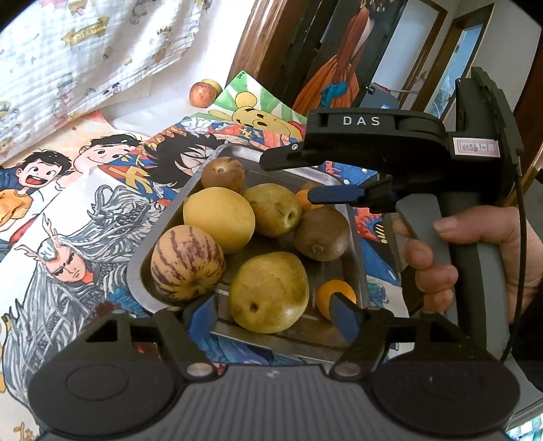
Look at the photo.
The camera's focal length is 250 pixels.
- Estimate the camera's range to the spot at pixel column 335, row 114. (Unit: cm) Roughly is fine. Say it as you would aloud.
- thirteen centimetres
- From where the camera stands, is the spot at pixel column 465, row 206 or the spot at pixel column 319, row 59 closer?
- the spot at pixel column 465, row 206
- Depth check: which is nearer the camera, the spot at pixel column 131, row 158 or the spot at pixel column 273, row 339?
- the spot at pixel column 273, row 339
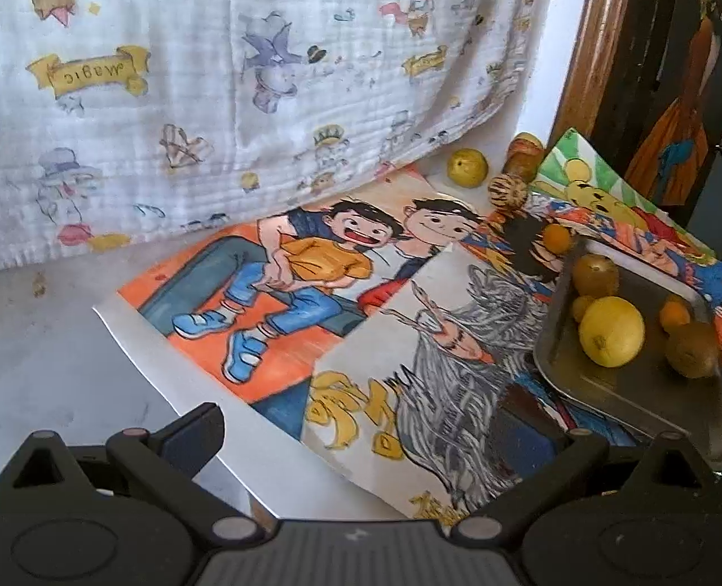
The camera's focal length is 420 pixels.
- Estimate the camera's range to the spot at pixel column 210, row 376. (Unit: cm) Roughly is fine. Say it as you would aloud.
- twenty-four centimetres
- From where the camera stands, is the spot at pixel column 137, row 61 or the spot at pixel column 600, row 66 closer?
- the spot at pixel column 137, row 61
- Depth check: which is nearer the camera, the spot at pixel column 89, row 408 or the spot at pixel column 93, row 258?
- the spot at pixel column 89, row 408
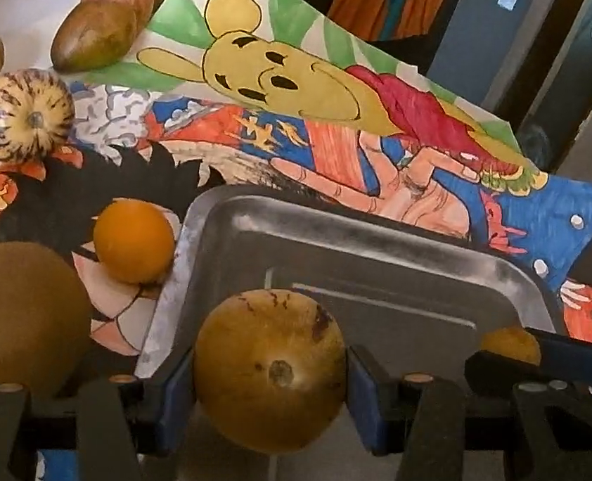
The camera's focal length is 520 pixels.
- Estimate the camera's range to the spot at pixel column 289, row 196. (Unit: cm) Roughly is fine. Say it as you would aloud.
- twenty-eight centimetres
- From where the camera stands, is the spot at pixel column 452, row 254 or the spot at pixel column 10, row 344 closer?
- the spot at pixel column 10, row 344
- Depth check: which is nearer the camera, the spot at pixel column 137, row 158 or the spot at pixel column 173, row 432?
- the spot at pixel column 173, row 432
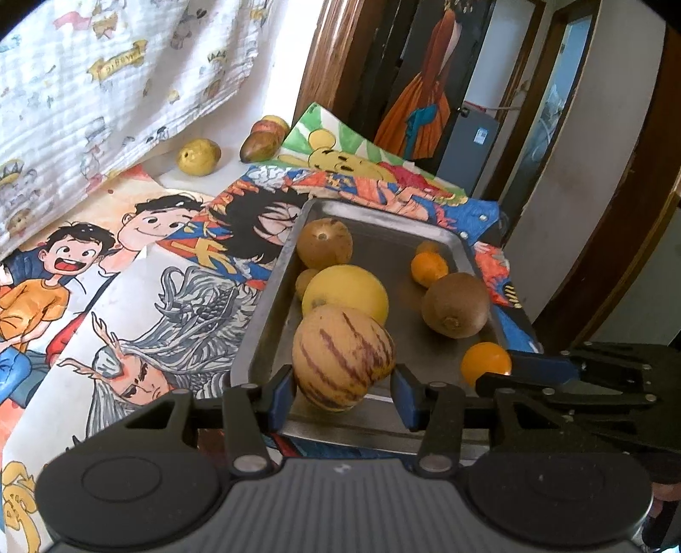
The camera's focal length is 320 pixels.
- Estimate the camera's range to the spot at pixel column 514, row 71. (Unit: cm) Roughly is fine. Say it as you would aloud.
- one hundred sixty-eight centimetres
- From where the camera stands, is the spot at pixel column 533, row 301 or the spot at pixel column 121, row 135 closer?
- the spot at pixel column 121, row 135
- Depth check: which is nearer the camera, the spot at pixel column 141, row 373 or the spot at pixel column 549, row 241?
- the spot at pixel column 141, row 373
